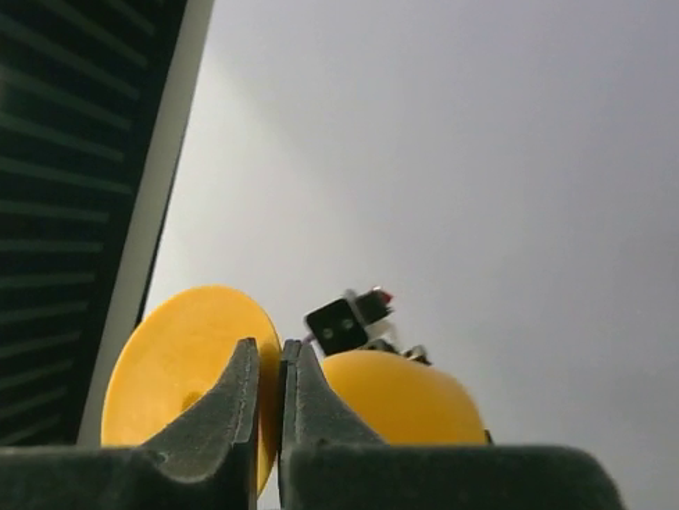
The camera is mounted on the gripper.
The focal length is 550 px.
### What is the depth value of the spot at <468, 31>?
Around 73.3 centimeters.

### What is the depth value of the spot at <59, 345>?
Around 267.0 centimeters.

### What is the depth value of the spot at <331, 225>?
Around 77.5 centimeters.

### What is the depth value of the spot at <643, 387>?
Around 71.0 centimeters.

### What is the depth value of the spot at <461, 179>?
Around 74.1 centimeters.

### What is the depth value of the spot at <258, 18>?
Around 78.2 centimeters.

